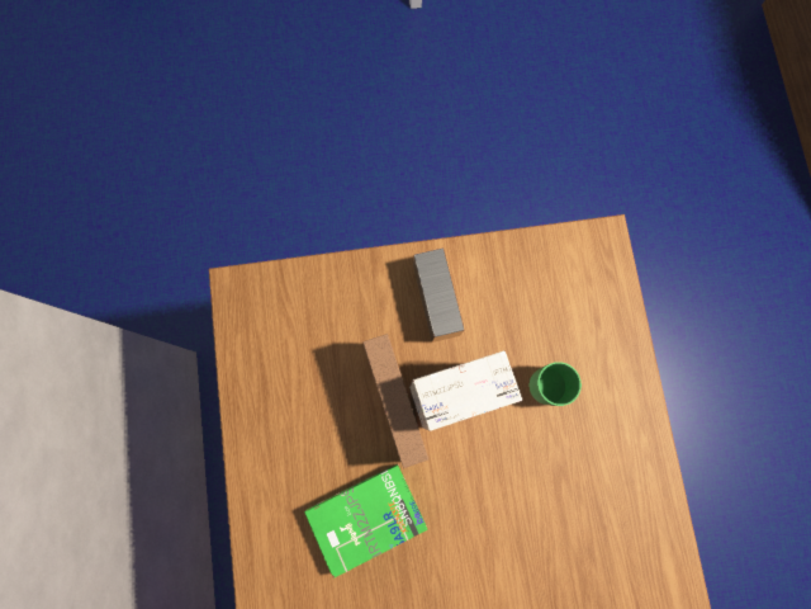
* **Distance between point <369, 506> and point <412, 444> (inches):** 4.6 in
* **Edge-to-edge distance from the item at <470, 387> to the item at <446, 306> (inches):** 1.7 in
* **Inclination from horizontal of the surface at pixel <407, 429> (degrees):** 0°
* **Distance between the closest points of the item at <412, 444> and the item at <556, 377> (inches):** 6.1 in
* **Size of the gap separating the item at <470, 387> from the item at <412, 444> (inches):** 0.3 in
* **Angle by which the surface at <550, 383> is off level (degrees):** 0°
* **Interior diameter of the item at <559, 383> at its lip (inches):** 2.0 in
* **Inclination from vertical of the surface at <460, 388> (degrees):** 90°
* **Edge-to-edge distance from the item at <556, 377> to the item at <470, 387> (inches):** 1.7 in
